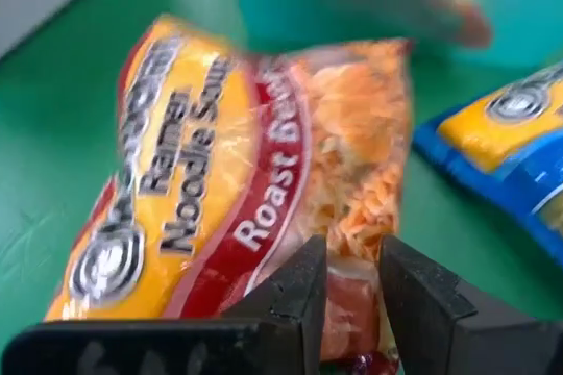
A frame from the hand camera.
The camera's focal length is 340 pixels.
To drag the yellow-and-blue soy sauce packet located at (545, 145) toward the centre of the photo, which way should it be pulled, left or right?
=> Left
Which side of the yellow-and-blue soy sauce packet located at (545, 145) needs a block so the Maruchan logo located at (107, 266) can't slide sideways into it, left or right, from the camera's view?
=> Left
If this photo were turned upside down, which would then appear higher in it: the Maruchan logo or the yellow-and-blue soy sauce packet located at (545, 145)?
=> The Maruchan logo
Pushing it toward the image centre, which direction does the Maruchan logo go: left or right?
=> Right
